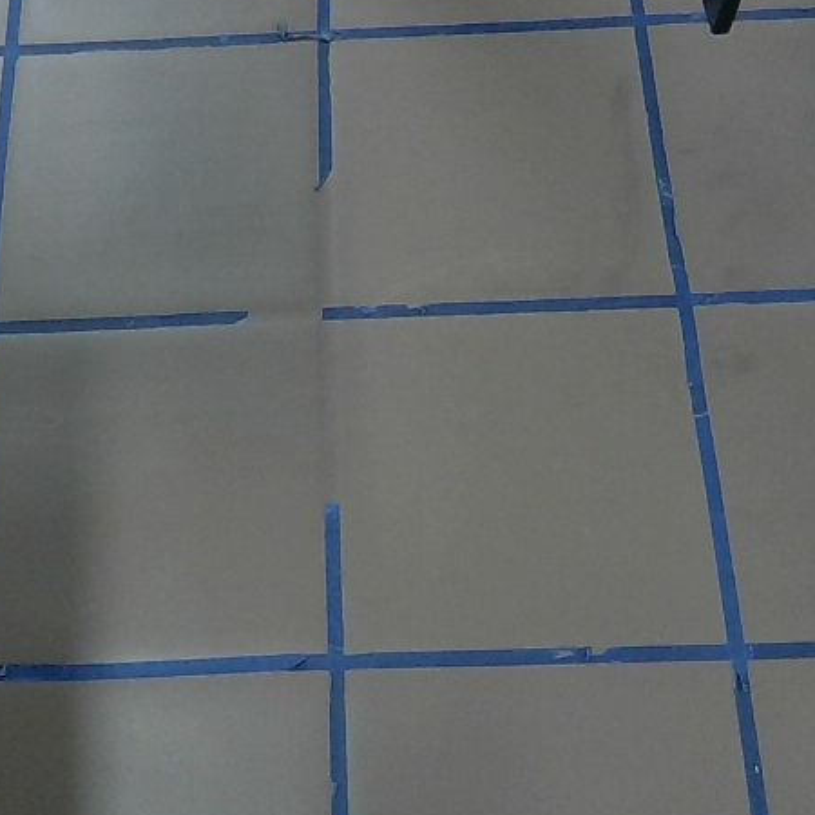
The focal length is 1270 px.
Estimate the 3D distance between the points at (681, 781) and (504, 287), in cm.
33.9
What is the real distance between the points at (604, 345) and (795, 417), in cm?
13.2
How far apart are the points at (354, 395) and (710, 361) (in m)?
0.242
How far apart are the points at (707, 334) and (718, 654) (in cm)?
21.7
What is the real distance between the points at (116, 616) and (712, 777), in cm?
37.4
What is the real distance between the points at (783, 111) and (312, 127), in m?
0.348
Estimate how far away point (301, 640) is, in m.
0.793
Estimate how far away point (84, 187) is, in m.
0.940
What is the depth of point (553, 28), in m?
0.974
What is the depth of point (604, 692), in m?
0.770
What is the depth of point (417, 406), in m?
0.856
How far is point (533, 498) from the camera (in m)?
0.826
